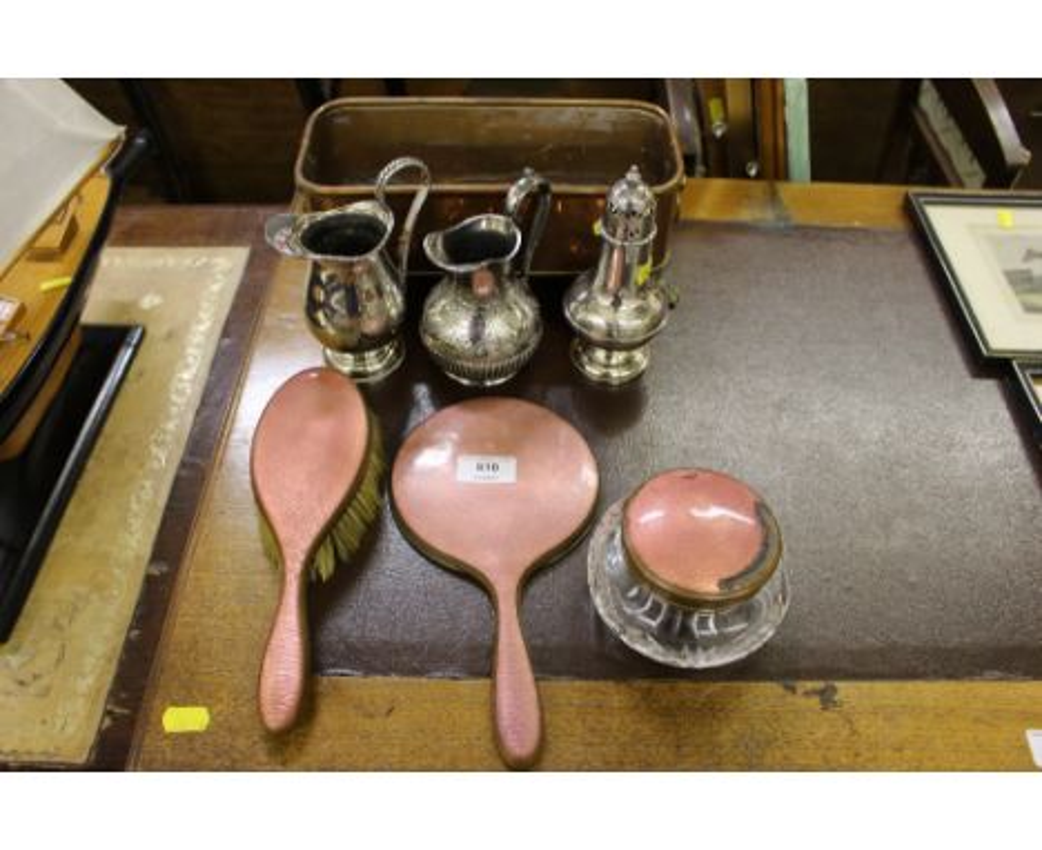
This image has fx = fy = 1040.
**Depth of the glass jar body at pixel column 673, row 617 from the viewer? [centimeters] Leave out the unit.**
63.1

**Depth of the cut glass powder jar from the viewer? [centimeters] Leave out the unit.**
58.6

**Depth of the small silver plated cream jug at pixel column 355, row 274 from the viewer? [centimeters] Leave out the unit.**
69.9

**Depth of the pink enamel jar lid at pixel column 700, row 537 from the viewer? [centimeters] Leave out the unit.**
59.9

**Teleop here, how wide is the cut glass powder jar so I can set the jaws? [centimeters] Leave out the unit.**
12.0

